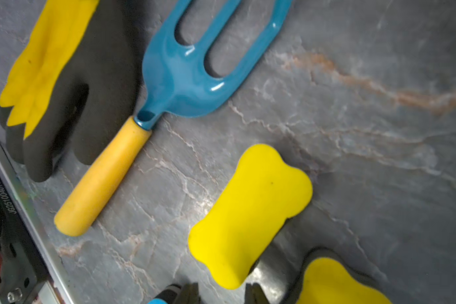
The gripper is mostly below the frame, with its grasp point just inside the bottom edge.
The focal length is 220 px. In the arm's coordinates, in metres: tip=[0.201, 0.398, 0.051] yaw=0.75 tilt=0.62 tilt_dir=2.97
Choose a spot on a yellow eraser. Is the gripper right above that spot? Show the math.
Yellow eraser: pixel (267, 194)
Going straight down, the gripper lands at: (232, 282)
Offset right in the picture ≈ 0.016 m
Offset up in the picture ≈ 0.041 m
Picture right, in the arm's axes = (cos(yaw), sin(yaw)) = (cos(0.75), sin(0.75)) = (0.732, 0.682)
Picture up, in the arm's axes = (-sin(yaw), cos(yaw)) = (-0.682, 0.732)
Move = offset right × picture right + offset up × picture up = 0.016 × (0.732, 0.682) + 0.041 × (-0.682, 0.732) = (-0.016, 0.041) m
New position = tip + move = (0.201, 0.398) + (-0.016, 0.041) = (0.185, 0.439) m
Length of the move = √((-0.016)² + 0.041²) = 0.044 m
Lined up (within 0.02 m)? 0.044 ≥ 0.02, so no
